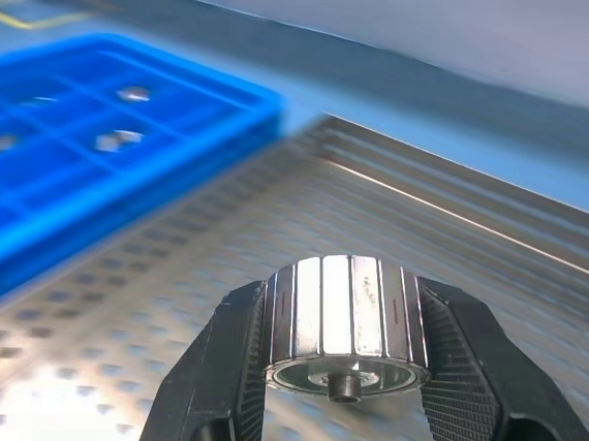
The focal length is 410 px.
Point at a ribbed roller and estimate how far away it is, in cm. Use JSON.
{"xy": [346, 335], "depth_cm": 7.5}
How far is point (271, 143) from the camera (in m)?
0.365
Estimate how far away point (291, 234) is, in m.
0.295
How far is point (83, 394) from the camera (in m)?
0.201
